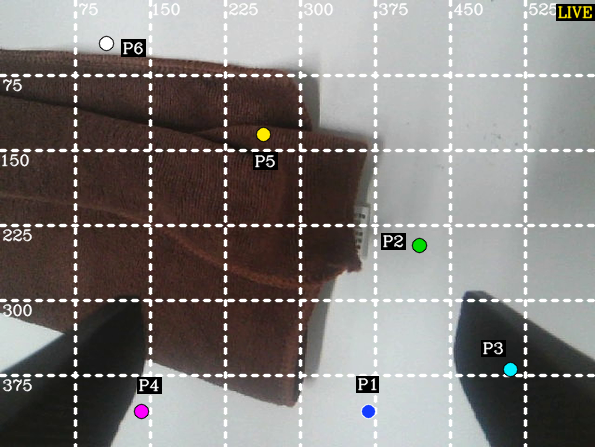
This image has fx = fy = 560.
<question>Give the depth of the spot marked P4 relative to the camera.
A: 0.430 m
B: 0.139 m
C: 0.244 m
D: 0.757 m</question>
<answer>C</answer>
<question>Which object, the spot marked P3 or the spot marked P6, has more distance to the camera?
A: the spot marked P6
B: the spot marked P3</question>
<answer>A</answer>
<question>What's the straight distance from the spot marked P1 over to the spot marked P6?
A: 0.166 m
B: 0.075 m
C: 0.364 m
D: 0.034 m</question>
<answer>A</answer>
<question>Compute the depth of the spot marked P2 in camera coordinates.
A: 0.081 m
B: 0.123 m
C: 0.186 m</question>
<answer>C</answer>
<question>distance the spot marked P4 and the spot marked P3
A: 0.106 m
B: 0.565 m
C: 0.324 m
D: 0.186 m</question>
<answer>D</answer>
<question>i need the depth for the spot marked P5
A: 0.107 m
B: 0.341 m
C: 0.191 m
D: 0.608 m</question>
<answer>C</answer>
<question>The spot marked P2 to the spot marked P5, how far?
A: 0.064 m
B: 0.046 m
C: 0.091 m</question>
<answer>A</answer>
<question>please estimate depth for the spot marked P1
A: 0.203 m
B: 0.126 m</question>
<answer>A</answer>
